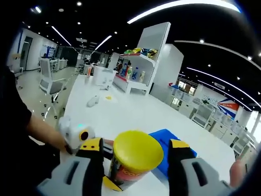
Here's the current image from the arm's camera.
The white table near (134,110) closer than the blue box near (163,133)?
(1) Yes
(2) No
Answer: (2) No
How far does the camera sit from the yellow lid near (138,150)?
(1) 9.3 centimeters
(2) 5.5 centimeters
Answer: (1) 9.3 centimeters
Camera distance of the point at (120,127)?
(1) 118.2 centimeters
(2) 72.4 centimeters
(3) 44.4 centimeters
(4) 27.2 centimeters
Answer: (3) 44.4 centimeters
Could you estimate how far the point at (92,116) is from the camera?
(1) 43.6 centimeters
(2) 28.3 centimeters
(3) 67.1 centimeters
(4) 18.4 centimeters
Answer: (1) 43.6 centimeters
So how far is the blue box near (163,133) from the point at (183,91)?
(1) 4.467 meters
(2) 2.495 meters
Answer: (2) 2.495 meters
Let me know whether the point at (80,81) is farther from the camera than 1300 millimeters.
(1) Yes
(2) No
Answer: (2) No
